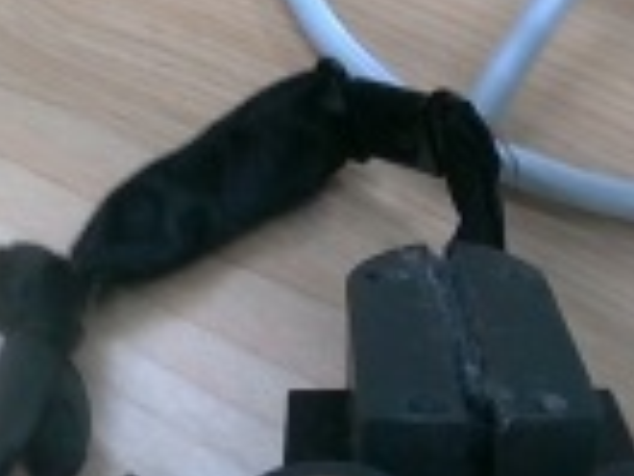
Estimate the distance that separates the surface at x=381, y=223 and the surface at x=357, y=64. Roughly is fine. Straight line: 0.03 m.
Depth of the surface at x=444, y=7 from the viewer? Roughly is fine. 0.18 m from the camera.
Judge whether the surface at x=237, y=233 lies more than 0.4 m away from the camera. no
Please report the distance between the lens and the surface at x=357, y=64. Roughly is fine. I'd say 0.16 m.
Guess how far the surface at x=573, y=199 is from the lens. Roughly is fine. It's roughly 0.15 m from the lens.
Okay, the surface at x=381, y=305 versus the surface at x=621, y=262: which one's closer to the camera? The surface at x=381, y=305 is the nearer one.
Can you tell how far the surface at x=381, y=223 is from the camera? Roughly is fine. Its depth is about 0.15 m.
